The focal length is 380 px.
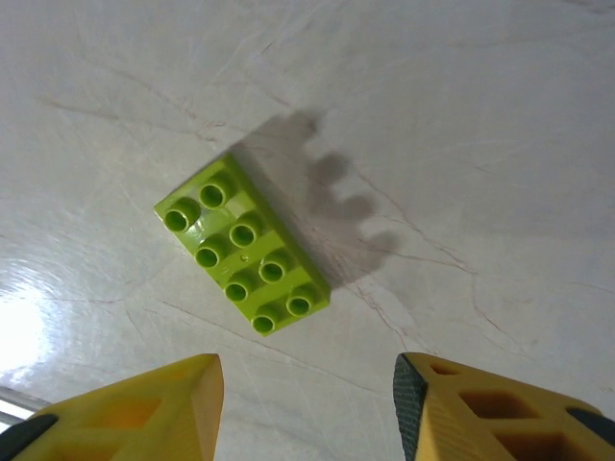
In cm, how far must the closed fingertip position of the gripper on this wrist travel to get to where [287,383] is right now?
8.3

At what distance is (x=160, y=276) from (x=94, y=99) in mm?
68

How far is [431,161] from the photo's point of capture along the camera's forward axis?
0.392 ft

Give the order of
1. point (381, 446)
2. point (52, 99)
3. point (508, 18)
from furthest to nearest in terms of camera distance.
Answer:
point (381, 446), point (52, 99), point (508, 18)

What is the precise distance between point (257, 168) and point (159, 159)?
0.035 metres

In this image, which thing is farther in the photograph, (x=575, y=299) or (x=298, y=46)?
(x=575, y=299)

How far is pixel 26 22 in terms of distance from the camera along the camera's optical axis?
0.380 ft

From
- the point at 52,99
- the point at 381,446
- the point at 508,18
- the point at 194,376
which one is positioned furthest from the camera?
the point at 381,446

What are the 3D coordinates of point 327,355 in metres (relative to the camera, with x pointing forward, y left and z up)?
(0.159, -0.010, -0.052)

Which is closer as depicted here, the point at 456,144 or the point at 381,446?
the point at 456,144

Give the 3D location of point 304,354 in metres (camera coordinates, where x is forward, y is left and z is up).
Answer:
(0.160, 0.000, -0.052)

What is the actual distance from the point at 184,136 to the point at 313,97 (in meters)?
0.045

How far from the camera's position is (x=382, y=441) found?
0.582ft

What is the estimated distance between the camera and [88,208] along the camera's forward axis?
0.465 feet

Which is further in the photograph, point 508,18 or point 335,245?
point 335,245

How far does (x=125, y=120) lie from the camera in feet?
0.412

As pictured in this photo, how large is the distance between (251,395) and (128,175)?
0.365 ft

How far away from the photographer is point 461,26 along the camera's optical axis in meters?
0.103

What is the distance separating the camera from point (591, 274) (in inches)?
5.09

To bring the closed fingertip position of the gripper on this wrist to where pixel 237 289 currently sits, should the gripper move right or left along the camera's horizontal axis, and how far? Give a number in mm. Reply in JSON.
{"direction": "left", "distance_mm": 25}

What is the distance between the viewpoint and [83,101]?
0.408 feet

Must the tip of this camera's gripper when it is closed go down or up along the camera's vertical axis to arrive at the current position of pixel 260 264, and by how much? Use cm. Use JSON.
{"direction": "up", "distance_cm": 2.4}

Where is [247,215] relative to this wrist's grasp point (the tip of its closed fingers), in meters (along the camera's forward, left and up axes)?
(0.032, 0.020, 0.040)

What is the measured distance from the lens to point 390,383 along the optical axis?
0.161m

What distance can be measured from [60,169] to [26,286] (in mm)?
62

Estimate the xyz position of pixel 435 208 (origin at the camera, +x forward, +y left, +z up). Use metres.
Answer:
(0.126, -0.044, 0.008)

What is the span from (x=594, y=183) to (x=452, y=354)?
79mm
